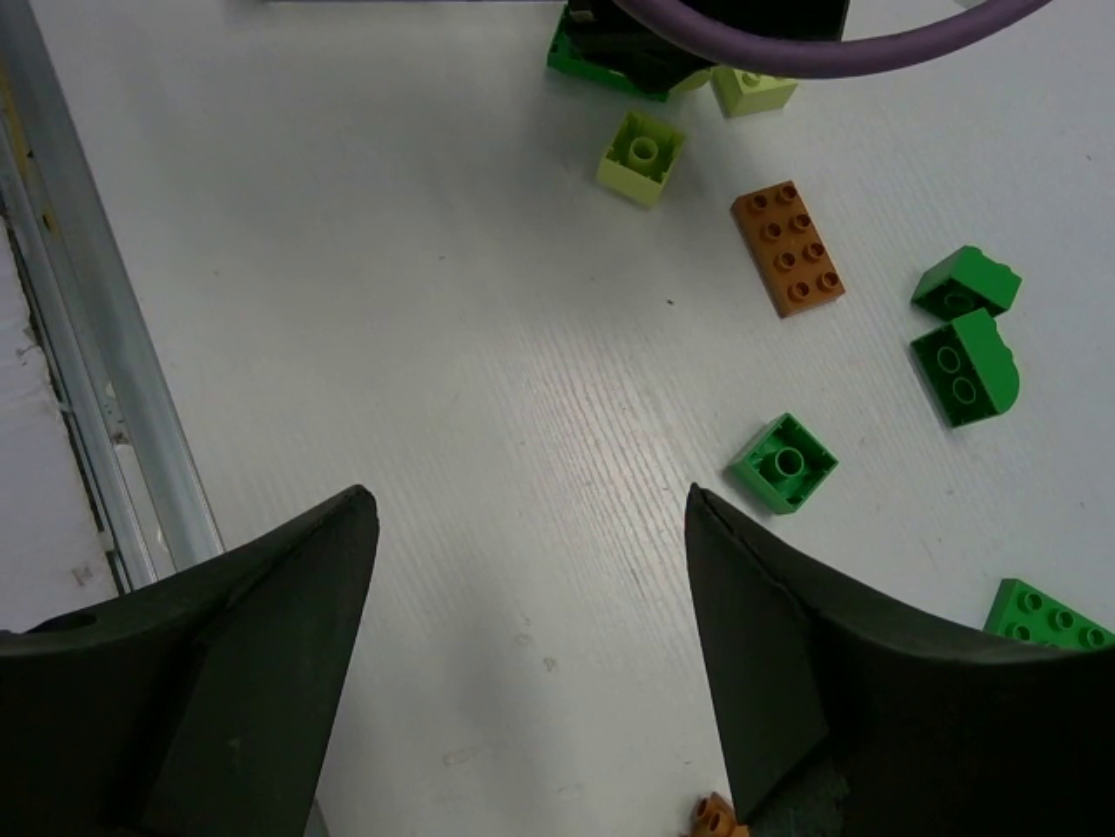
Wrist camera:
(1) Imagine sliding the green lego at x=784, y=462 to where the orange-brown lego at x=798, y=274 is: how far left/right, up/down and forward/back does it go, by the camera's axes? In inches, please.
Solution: 0.6 to the right, 3.5 up, 0.9 forward
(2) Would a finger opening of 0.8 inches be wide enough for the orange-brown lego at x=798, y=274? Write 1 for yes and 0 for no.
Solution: 0
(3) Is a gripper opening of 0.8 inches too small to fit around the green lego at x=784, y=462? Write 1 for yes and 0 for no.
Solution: 1
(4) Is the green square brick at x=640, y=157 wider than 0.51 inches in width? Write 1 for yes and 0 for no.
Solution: 1
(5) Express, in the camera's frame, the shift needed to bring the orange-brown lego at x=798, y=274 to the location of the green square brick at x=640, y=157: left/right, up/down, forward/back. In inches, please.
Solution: 3.0 to the left, 2.2 up, 0.1 forward
